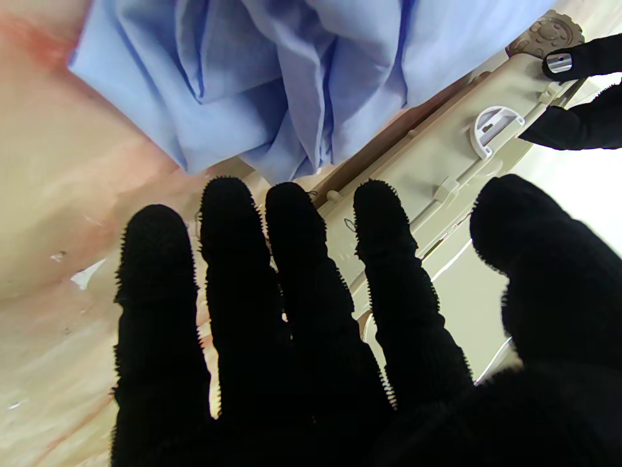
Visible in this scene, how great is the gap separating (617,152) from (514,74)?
51.7cm

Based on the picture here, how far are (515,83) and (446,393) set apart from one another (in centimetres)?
23.2

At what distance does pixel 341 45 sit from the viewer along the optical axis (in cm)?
9.1

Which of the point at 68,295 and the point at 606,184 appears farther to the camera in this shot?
the point at 606,184

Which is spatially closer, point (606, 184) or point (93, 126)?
point (93, 126)

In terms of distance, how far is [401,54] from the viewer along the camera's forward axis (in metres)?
0.102

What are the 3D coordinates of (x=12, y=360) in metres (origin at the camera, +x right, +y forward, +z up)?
(-0.131, 0.166, -0.056)

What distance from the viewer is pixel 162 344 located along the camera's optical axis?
96 millimetres

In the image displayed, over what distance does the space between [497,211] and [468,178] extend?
13.7cm

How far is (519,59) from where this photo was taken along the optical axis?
0.240 m

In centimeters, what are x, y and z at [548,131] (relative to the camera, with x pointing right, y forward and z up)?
(17.4, 24.5, 7.5)

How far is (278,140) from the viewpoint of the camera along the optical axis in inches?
5.29

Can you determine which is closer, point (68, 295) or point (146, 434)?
point (146, 434)

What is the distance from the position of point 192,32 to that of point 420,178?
0.148m

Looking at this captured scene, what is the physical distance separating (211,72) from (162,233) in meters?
0.048

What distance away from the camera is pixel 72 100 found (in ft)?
0.344

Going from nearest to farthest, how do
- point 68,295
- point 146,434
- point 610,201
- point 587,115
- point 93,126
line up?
1. point 146,434
2. point 93,126
3. point 68,295
4. point 587,115
5. point 610,201

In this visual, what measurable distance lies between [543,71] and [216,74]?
239mm

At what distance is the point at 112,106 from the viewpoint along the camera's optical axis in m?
0.114

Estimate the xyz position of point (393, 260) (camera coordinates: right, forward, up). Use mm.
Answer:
(26, 108, -8)

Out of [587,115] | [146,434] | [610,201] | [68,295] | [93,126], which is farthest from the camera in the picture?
[610,201]

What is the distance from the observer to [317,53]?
0.290 feet

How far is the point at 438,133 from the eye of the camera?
0.687 feet
